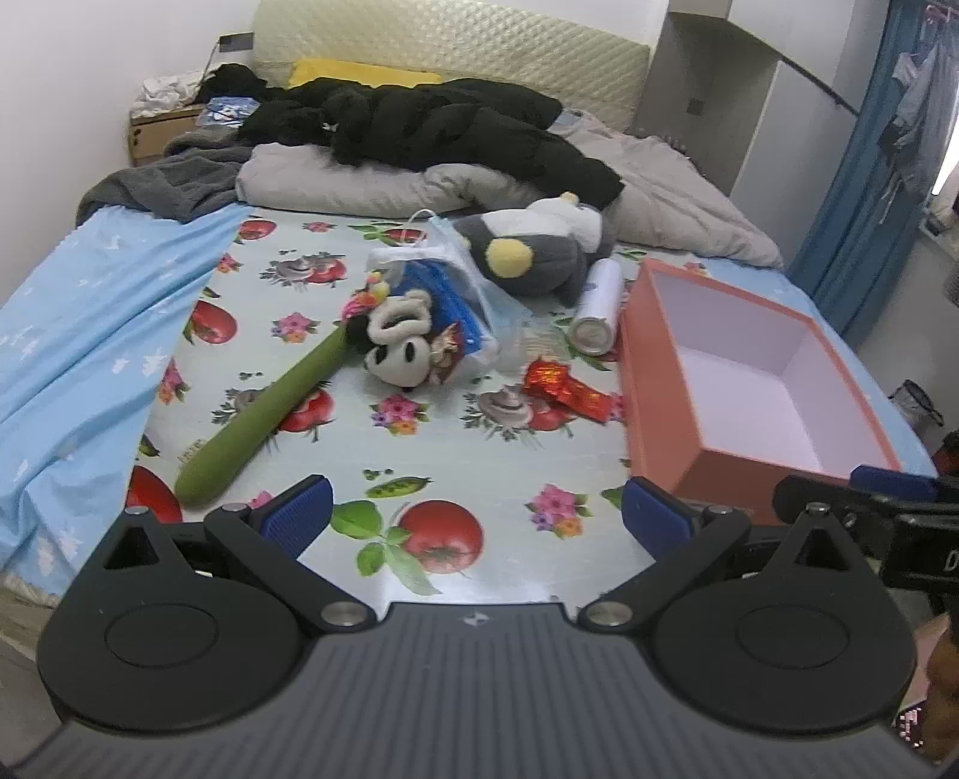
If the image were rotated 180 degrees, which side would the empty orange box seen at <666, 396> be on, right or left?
left
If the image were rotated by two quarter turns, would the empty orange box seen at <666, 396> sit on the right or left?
left
